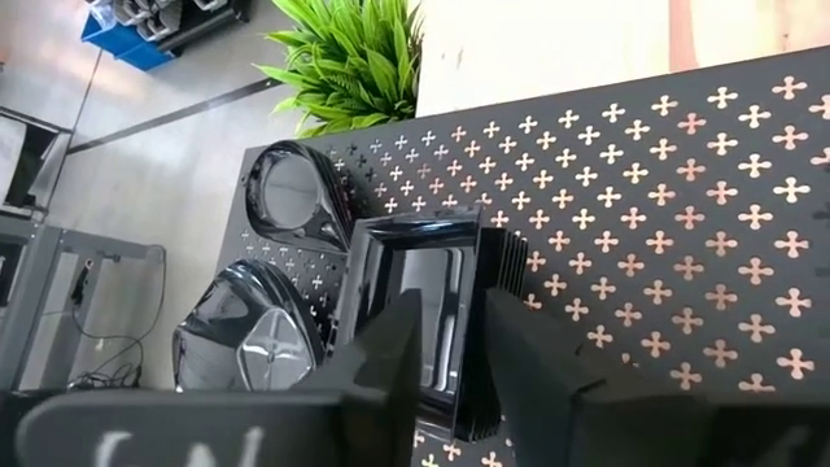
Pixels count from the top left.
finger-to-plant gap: 20.3 cm
